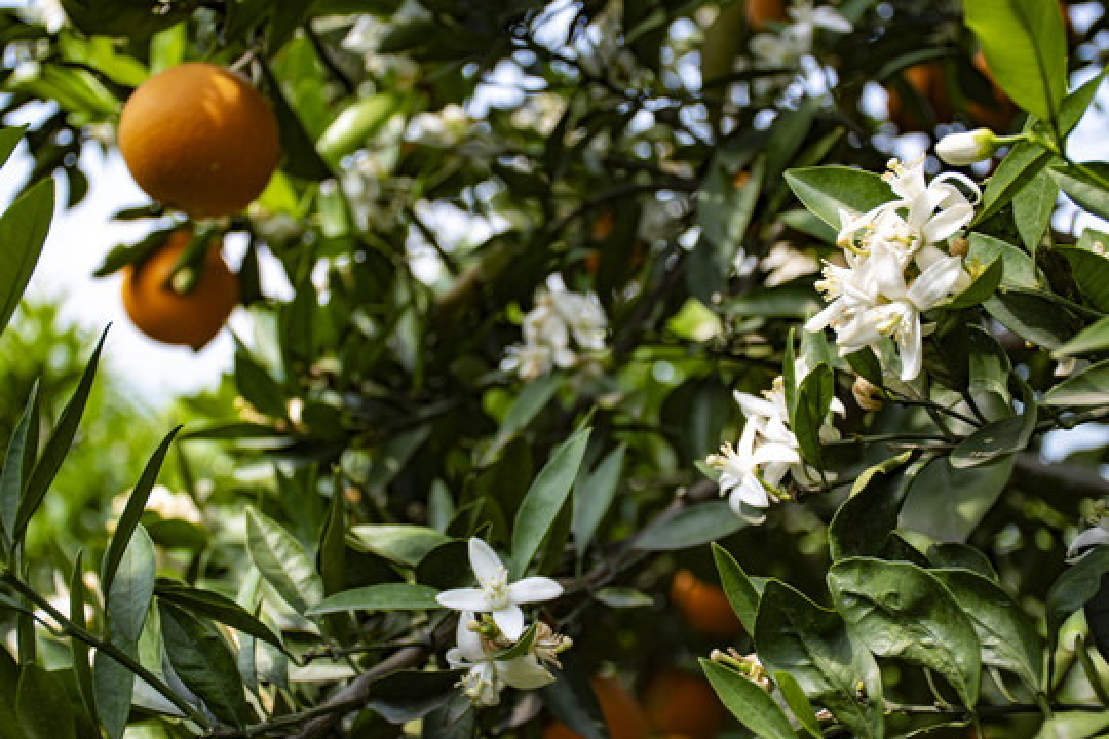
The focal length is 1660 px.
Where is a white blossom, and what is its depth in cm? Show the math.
Pixel: (498, 592)
Endpoints: (442, 592), (561, 594)
Size in the image = sqrt((561 - 442)^2 + (594 - 592)^2) = 119 px
Physical size: about 4.0 cm
Depth = focal length * physical size / size in the image = 1660 * 4.0 / 119 = 55.8 cm
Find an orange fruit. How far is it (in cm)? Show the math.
Pixel: (200, 140)
Endpoints: (128, 99), (268, 179)
Size in the image = sqrt((268 - 128)^2 + (179 - 99)^2) = 161 px
Physical size: about 6.9 cm
Depth = focal length * physical size / size in the image = 1660 * 6.9 / 161 = 71.1 cm
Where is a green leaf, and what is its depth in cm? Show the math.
Pixel: (54, 446)
Endpoints: (17, 540), (103, 331)
Size in the image = sqrt((103 - 17)^2 + (540 - 331)^2) = 226 px
Physical size: about 7.3 cm
Depth = focal length * physical size / size in the image = 1660 * 7.3 / 226 = 53.6 cm
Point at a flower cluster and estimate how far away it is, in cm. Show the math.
Pixel: (898, 263)
Endpoints: (845, 354), (945, 173)
Size in the image = sqrt((945 - 845)^2 + (354 - 173)^2) = 207 px
Physical size: about 6.1 cm
Depth = focal length * physical size / size in the image = 1660 * 6.1 / 207 = 48.9 cm
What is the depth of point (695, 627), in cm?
92.6
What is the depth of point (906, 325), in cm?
49.0
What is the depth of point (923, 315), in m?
0.50
